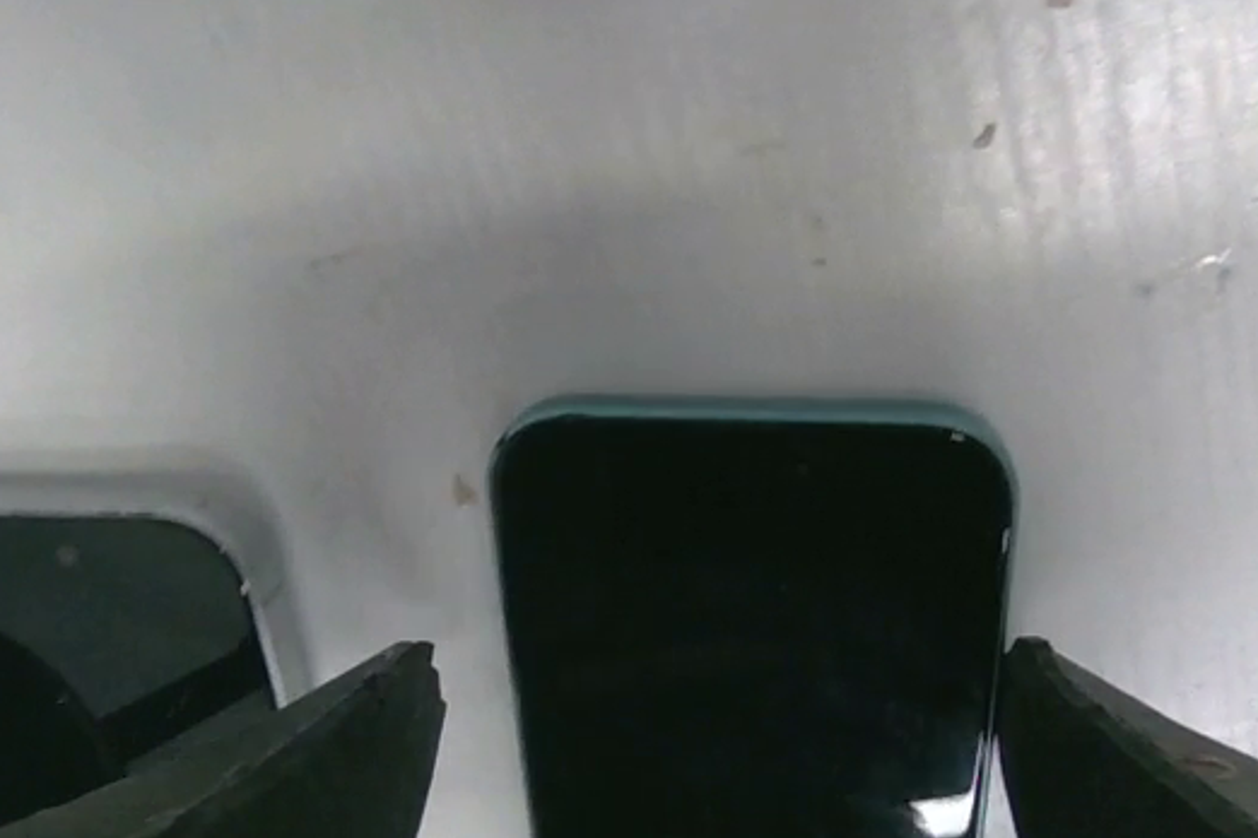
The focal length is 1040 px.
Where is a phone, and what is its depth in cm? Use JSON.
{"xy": [755, 547], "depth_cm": 15.2}
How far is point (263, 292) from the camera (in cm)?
14.8
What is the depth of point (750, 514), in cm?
15.0
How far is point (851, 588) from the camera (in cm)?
15.3
